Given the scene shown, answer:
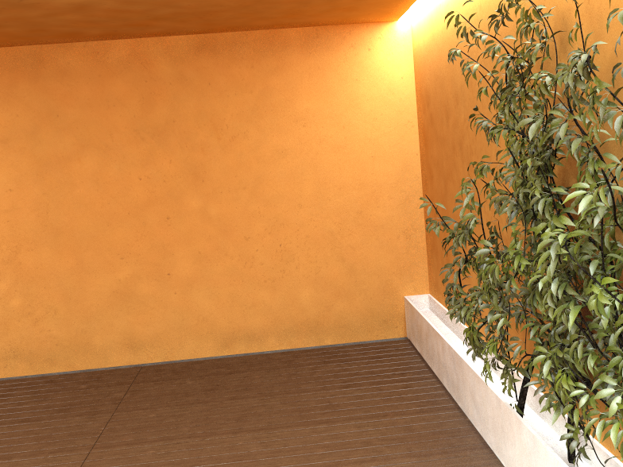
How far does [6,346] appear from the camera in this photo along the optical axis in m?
6.62

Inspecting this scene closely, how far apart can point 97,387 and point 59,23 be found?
300cm

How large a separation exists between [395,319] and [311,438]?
241 cm

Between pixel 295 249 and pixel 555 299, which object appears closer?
pixel 555 299

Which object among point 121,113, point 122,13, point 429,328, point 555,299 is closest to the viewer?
point 555,299

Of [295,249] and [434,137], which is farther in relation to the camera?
[295,249]

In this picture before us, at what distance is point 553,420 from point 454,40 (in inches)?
123

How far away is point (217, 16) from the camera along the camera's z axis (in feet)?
18.6

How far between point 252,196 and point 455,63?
7.79ft

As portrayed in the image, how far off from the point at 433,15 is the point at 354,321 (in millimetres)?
2906

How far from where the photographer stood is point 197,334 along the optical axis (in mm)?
6711

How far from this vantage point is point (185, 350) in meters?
6.72

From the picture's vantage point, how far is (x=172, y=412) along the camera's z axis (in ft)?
17.4

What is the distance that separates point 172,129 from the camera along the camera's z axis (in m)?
6.49

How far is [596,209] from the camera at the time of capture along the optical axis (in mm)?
2242

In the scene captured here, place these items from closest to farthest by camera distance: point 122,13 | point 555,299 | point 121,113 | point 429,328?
point 555,299, point 122,13, point 429,328, point 121,113

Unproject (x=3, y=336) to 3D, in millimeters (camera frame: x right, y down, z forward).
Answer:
(-2835, 946, 6610)

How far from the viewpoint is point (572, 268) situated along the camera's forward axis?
249 cm

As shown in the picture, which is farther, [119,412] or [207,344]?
[207,344]

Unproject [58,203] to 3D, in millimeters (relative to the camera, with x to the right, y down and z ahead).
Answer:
(-2312, -274, 6506)

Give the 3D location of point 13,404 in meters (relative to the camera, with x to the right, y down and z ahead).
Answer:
(-2.41, 1.38, 5.82)

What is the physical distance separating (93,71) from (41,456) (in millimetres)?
3382

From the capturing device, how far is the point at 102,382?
20.3 feet
